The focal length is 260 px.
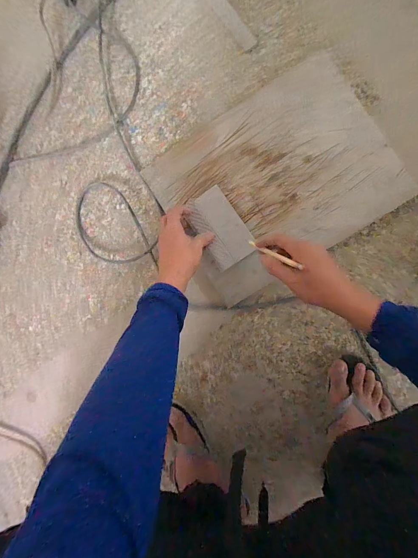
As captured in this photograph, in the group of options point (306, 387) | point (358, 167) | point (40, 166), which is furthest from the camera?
point (40, 166)

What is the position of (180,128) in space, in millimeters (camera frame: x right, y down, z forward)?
(-59, -319, 525)

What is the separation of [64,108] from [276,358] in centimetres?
70.6

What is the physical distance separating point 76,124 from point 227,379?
0.638 metres

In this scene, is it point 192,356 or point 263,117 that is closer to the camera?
point 263,117

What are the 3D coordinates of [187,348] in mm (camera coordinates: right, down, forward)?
(-41, 140, 583)

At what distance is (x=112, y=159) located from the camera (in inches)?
22.16

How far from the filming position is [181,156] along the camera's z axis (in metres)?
0.510

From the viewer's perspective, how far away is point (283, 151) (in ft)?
1.543

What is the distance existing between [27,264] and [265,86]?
2.122 ft

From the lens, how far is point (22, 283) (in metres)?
0.645

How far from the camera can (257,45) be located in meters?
0.468

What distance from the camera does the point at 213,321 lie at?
0.562 m

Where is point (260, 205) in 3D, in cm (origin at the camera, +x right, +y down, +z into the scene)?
(10.3, -14.7, 49.4)

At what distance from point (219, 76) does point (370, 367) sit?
0.649 metres

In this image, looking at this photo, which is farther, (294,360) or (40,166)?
(40,166)

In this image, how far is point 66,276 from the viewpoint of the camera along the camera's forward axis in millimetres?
620

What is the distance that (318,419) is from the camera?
0.537 m

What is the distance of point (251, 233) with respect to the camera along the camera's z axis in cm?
49.9

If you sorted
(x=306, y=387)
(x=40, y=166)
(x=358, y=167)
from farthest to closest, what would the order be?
1. (x=40, y=166)
2. (x=306, y=387)
3. (x=358, y=167)

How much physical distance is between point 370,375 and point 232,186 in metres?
0.446

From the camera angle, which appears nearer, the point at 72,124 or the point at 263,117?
the point at 263,117

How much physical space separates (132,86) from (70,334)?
0.559m
